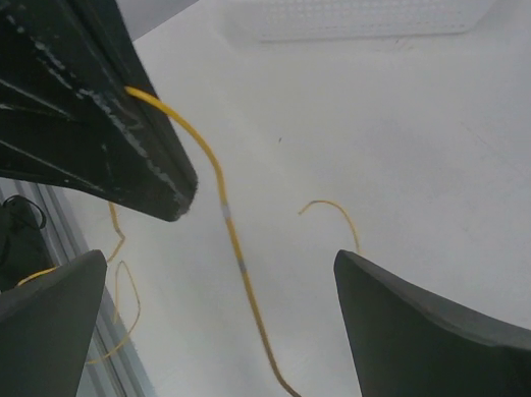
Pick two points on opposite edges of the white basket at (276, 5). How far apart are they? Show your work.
Physical span ~ 30.0 cm
Edge pixels: (225, 6), (490, 6)
Apparent span = 490 - 225 = 265 px
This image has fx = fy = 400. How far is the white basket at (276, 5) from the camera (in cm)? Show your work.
Distance = focal length * physical span / apparent span = 400 * 30.0 / 265 = 45.3 cm
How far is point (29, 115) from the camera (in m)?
0.092
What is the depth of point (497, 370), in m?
0.064
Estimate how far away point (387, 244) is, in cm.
42.6
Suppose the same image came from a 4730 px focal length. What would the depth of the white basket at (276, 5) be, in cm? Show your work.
Distance = focal length * physical span / apparent span = 4730 * 30.0 / 265 = 535.5 cm
